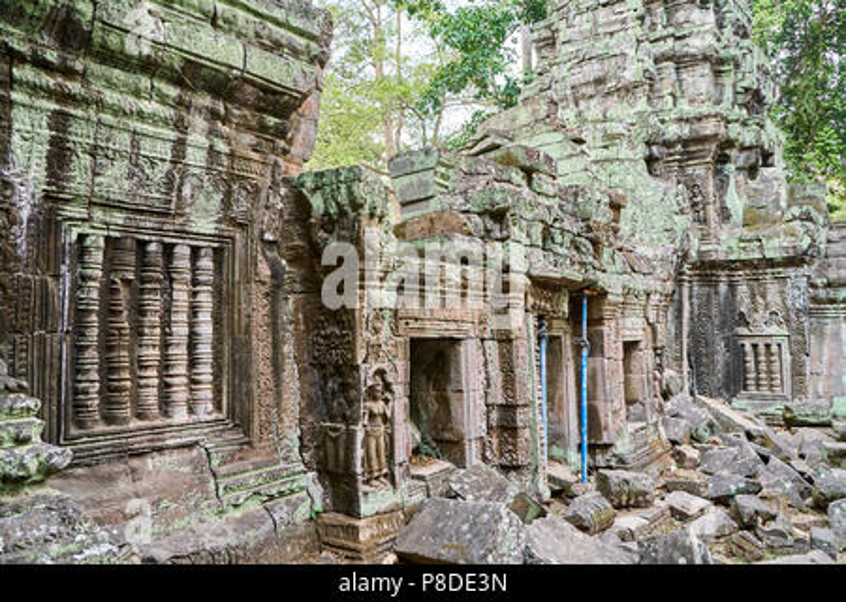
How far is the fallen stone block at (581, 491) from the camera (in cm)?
643.2
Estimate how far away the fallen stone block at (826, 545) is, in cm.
491.8
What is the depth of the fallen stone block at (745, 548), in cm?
516.8
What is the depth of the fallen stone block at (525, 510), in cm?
461.7
